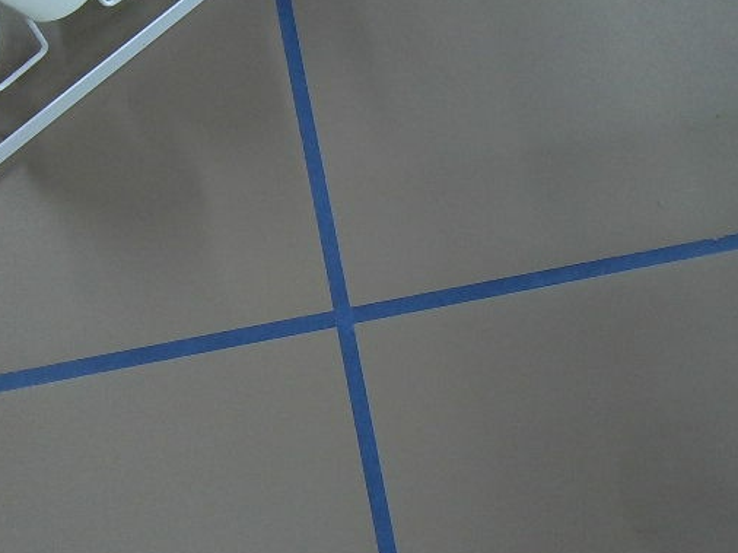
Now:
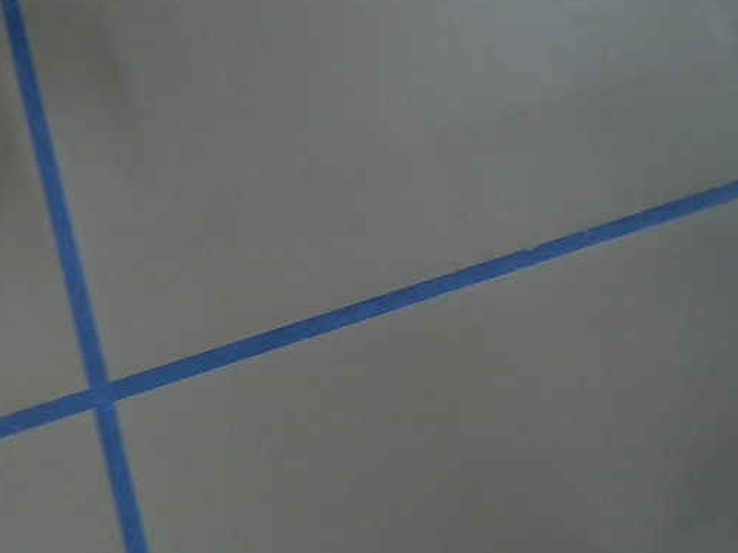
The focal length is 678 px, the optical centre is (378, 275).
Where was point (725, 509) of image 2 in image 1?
out of view
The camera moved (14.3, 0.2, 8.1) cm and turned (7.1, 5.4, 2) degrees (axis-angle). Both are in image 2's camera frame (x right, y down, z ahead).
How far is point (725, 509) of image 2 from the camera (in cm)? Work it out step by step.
Same point in image 1: out of view, so can't triangulate
Depth by eye ≈ 34.8 cm
